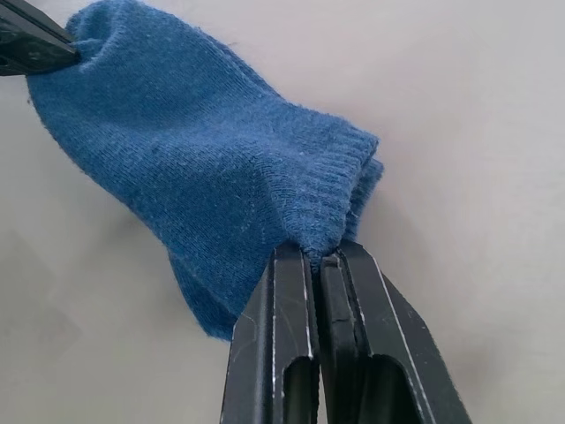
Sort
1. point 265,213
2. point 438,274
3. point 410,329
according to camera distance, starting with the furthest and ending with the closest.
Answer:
1. point 438,274
2. point 265,213
3. point 410,329

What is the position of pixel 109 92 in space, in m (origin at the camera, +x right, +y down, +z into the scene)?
(-0.069, -0.049, 0.140)

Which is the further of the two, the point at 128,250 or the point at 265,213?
the point at 128,250

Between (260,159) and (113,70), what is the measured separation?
0.085 meters

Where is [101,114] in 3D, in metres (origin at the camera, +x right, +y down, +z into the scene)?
(-0.071, -0.039, 0.138)

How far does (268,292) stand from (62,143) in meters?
0.115

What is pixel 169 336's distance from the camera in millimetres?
132

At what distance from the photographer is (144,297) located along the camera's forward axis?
0.137 meters

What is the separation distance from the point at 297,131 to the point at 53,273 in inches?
4.58

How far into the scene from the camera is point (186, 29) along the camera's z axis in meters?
0.151

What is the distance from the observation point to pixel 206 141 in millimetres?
117

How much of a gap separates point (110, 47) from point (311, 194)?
0.113 m

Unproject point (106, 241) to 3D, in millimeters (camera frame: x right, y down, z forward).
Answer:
(-73, 12, 146)

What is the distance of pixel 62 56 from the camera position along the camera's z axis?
14.0cm

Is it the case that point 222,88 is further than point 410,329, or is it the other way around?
point 222,88

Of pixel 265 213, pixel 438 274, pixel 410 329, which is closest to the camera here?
pixel 410 329

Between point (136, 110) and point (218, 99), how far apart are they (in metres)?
0.033

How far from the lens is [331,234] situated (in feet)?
0.272

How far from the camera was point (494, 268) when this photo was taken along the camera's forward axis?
5.02 inches

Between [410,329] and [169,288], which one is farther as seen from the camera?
[169,288]

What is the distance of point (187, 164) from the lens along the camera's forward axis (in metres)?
0.112

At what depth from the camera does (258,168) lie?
10.2 cm

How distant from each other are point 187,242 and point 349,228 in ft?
0.166
